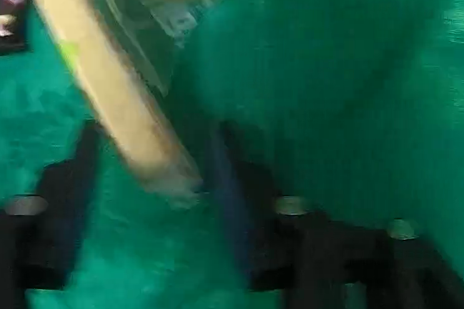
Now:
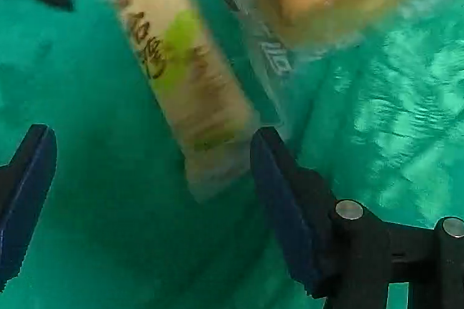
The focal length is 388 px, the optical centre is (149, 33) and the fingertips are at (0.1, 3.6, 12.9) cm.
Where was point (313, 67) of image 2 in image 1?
[228, 4]
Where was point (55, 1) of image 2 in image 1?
[13, 50]
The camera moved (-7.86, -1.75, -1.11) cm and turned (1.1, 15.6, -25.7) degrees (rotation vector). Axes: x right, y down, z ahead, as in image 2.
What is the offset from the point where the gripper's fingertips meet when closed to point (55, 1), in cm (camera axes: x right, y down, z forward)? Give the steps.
Match in image 1: (13, 50)
Lens distortion: small
With the camera's turn undone = (13, 50) rotated by (-1.1, -15.6, 25.7) degrees = (-112, -35)
Disparity in x = -112 - 55 = -167 px
Pixels from centre = -112 - 149 = -261 px
Depth = (focal length · move right - pixels from centre · move ahead) / disparity = (388 · (-7.86) - (-261) · (-1.11)) / (-167) = (-3049.68 - 289.71) / (-167) = -3339.39 / (-167) = 20.0 cm
Right of the camera ≈ -5.0 cm
Down from the camera ≈ -1.7 cm
From the fingertips = (right, down, depth) - fingertips = (-5.0, -1.7, 20.0) - (0.1, 3.6, 12.9) = (-5.1, -5.3, 7.1) cm
If I closed now, would that point be between the fingertips? no
